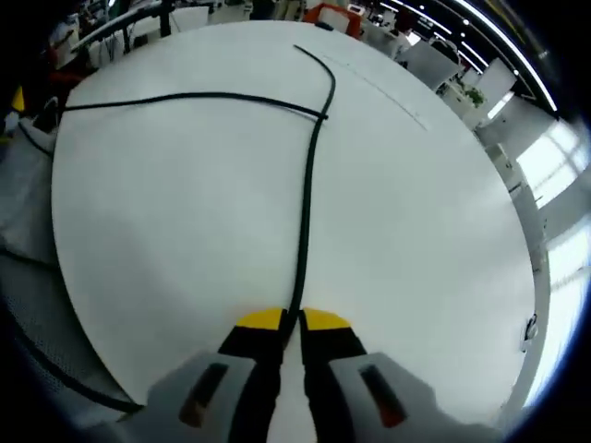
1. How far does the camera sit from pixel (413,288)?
6.1 inches
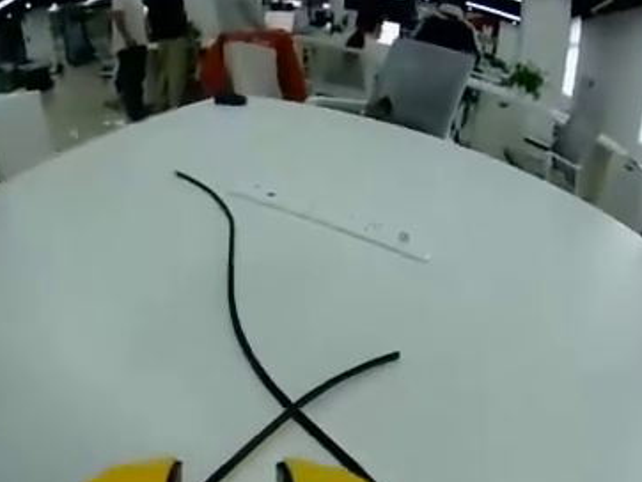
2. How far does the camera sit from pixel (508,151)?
100.3 inches
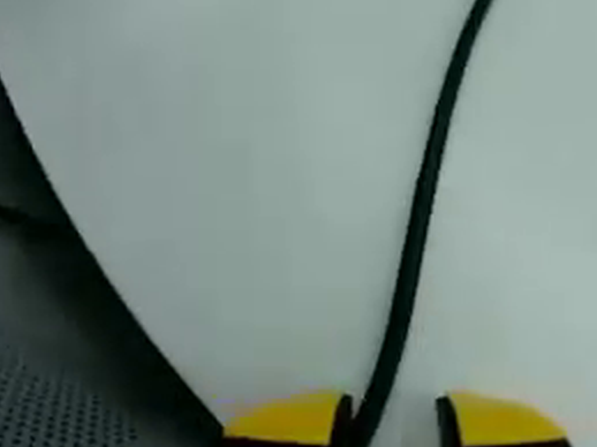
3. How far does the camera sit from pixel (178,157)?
7.1 inches
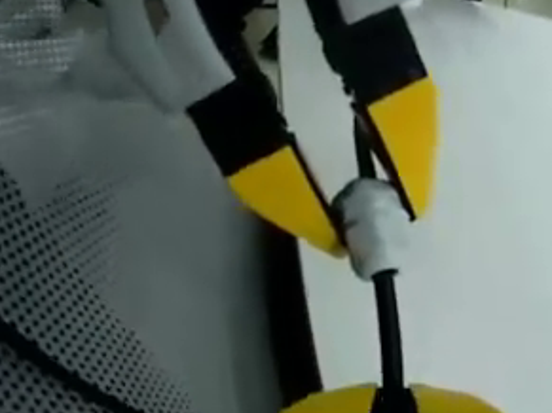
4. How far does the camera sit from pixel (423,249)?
10.6 inches
